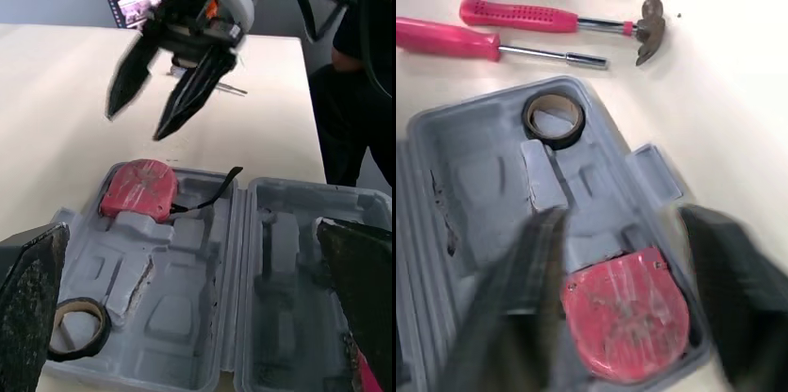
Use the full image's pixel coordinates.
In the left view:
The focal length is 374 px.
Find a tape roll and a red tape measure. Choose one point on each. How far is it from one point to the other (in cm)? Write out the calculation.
Tape roll: at (78, 328), depth ≈ 23.0 cm
Red tape measure: at (137, 186), depth ≈ 32.4 cm
Gap across the image ≈ 9.5 cm
Depth gap = 32.4 − 23.0 = 9.4 cm
Total distance = √(gap across the image² + depth gap²) = √(9.5² + 9.4²) = 13.4 cm
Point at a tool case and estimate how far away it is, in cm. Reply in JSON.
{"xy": [168, 318], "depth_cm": 23.7}
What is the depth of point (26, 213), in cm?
32.6
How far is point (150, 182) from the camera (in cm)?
32.7
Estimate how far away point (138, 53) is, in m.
0.27
